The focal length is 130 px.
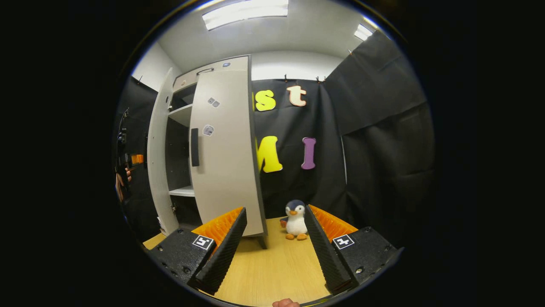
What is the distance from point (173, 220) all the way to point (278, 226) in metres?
0.58

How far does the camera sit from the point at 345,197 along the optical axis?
1093mm

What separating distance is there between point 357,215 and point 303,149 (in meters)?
0.89

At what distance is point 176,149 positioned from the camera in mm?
600

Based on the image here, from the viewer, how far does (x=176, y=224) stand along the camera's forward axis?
42.1 cm

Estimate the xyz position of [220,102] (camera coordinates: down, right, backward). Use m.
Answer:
(-0.277, -0.208, -0.426)

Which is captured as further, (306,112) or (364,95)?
(306,112)

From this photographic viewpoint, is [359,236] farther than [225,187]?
No

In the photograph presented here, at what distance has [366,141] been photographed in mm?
821

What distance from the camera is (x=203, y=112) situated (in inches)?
16.47

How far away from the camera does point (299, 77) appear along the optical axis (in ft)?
3.65

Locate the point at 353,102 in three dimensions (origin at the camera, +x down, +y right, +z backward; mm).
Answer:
(-628, 723, -838)

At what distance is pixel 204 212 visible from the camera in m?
0.42

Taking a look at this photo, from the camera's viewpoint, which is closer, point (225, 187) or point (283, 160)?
point (225, 187)

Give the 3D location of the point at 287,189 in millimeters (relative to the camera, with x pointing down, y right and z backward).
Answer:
(242, 117, -1034)

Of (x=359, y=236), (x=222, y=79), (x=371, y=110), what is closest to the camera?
(x=359, y=236)

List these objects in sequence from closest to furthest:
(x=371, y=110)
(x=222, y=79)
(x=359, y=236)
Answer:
(x=359, y=236), (x=222, y=79), (x=371, y=110)

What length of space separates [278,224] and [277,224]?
0.01 metres

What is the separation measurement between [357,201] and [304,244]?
82.2cm

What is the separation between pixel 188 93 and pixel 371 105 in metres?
1.29

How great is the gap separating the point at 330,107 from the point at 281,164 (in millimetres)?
854

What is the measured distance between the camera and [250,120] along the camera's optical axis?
0.44 metres

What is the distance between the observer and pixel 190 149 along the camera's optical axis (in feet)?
1.29
